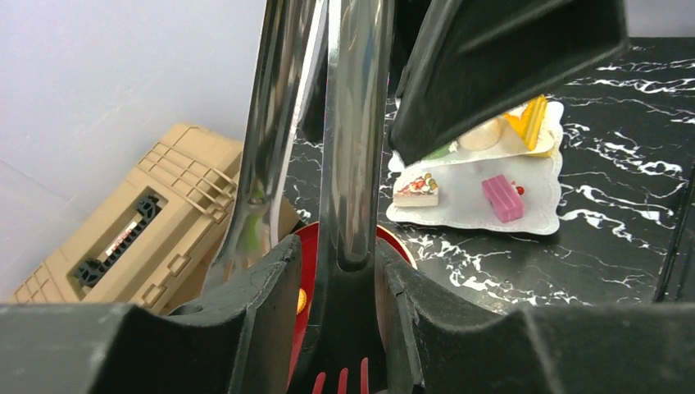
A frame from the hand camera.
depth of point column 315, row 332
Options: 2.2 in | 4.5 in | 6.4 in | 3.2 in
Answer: 4.5 in
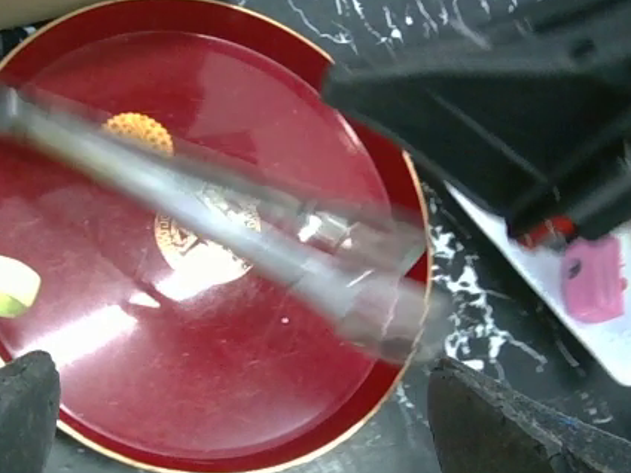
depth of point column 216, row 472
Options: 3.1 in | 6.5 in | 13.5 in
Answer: 13.5 in
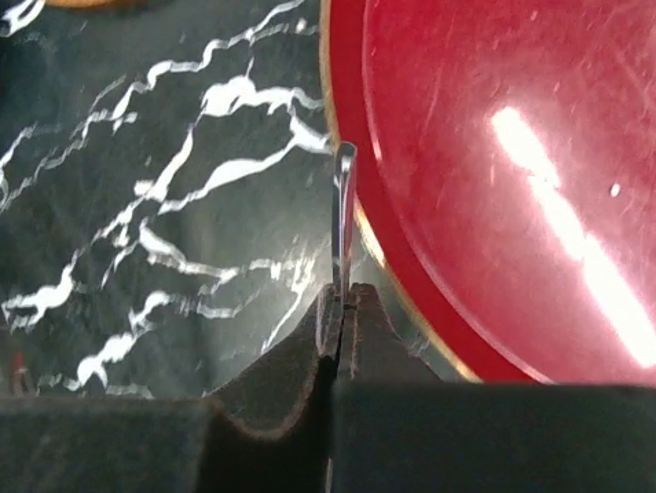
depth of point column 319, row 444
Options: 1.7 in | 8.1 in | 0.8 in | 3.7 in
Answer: 1.7 in
